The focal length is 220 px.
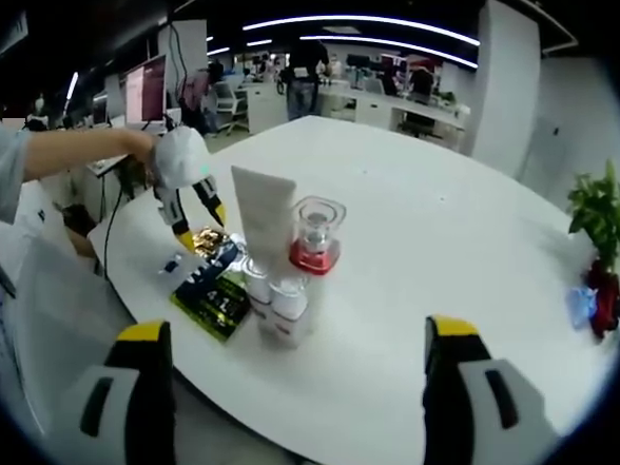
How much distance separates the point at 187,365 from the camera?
0.655ft

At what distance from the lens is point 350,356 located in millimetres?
227

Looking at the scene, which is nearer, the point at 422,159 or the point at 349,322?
the point at 349,322

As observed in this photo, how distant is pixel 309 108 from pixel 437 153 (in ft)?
6.088

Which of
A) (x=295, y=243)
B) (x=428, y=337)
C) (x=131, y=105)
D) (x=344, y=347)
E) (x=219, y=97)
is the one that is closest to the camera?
(x=428, y=337)

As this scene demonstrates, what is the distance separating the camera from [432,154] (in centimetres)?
75.8

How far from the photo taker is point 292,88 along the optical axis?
206.8cm

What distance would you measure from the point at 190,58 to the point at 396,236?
453.7 centimetres

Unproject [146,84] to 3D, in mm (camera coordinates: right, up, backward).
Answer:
(-507, 460, -433)

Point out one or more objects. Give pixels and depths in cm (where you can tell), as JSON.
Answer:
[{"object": "gold packet", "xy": [212, 244], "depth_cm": 35.4}, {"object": "tube", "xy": [266, 225], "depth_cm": 18.0}, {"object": "potted plant", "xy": [601, 214]}, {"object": "red ring", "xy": [314, 235]}]

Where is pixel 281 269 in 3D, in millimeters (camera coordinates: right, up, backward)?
(-24, -30, -180)

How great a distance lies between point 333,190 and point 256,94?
274.8 cm

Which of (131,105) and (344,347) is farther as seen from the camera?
(131,105)

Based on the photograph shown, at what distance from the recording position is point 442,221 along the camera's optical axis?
1.395 ft

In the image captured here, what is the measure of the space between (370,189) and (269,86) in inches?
103.85

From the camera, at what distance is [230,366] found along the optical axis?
20.9 centimetres

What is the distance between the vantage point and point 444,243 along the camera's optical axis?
0.376 m

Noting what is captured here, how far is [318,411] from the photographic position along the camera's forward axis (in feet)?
0.579
